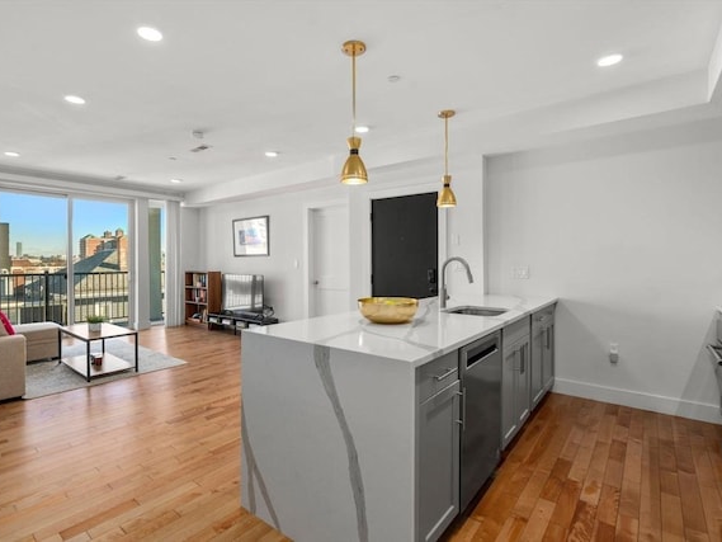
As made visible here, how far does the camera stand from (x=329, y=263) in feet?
19.6

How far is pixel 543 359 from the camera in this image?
10.9ft

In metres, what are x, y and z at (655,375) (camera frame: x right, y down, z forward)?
(2.34, 0.83, 3.28)

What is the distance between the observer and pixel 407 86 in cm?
295

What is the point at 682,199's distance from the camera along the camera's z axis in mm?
3136

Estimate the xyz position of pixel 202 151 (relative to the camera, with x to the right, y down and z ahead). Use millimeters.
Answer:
(-1867, -1402, 4636)

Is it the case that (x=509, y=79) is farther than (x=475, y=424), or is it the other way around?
(x=509, y=79)

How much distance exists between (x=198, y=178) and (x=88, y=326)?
2753mm

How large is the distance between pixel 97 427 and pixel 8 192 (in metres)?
4.66

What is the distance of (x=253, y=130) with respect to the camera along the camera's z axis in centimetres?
388

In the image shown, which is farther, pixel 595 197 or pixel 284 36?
pixel 595 197

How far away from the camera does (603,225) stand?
3442 millimetres

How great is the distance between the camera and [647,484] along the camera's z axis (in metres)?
2.24

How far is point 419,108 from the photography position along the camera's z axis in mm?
3378

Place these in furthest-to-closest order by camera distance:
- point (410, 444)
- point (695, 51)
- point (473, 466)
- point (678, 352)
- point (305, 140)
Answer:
1. point (305, 140)
2. point (678, 352)
3. point (695, 51)
4. point (473, 466)
5. point (410, 444)

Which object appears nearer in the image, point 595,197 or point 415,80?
point 415,80

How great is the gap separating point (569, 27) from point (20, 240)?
707 centimetres

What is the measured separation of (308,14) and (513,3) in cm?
102

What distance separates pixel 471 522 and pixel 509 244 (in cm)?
263

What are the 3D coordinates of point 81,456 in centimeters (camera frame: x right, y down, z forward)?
(-176, 116, 245)

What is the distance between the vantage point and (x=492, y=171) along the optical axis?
3.96 m

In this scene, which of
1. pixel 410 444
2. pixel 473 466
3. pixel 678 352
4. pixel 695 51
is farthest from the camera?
pixel 678 352

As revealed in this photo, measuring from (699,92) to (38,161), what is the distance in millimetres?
6787
